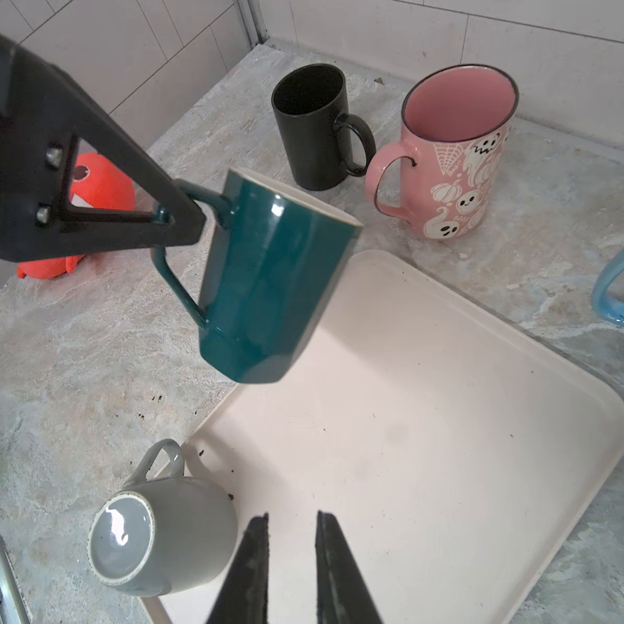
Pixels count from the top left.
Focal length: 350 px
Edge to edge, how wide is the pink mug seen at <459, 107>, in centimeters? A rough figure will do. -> Best guess: 8 centimeters.
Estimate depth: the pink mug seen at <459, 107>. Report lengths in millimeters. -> Estimated at 317 millimeters.
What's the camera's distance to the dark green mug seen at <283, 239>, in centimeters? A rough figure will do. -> Looks like 18 centimeters.
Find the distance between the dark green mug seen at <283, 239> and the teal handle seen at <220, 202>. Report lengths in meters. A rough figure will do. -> Estimated: 0.04 meters.
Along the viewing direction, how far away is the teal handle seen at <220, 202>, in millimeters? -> 188 millimeters, roughly.
